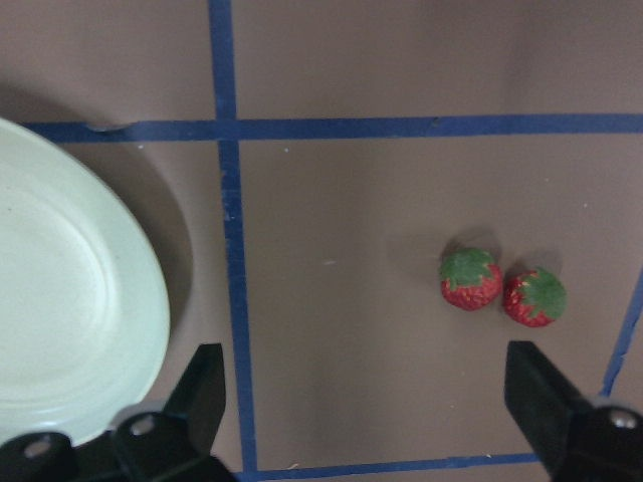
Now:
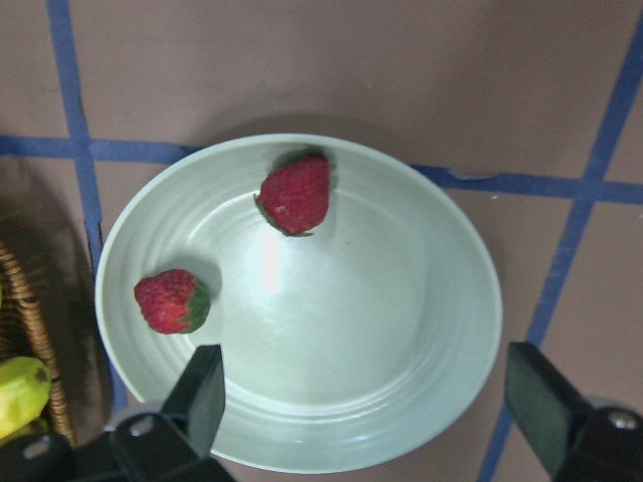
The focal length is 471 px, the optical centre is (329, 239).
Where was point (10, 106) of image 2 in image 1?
out of view
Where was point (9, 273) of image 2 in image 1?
out of view
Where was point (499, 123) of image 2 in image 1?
[118, 72]
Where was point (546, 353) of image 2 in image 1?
[254, 297]
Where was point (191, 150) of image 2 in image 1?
out of view
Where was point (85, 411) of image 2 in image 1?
out of view
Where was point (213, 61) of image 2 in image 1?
out of view
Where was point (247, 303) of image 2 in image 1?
out of view
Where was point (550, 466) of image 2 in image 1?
on the gripper
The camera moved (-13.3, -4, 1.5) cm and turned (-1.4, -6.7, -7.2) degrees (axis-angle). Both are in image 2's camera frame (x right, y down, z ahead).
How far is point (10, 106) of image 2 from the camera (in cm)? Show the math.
Same point in image 1: out of view, so can't triangulate
Depth by eye ~ 21.7 cm
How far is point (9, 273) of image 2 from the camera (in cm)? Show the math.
Same point in image 1: out of view, so can't triangulate
Depth by eye ~ 21.2 cm
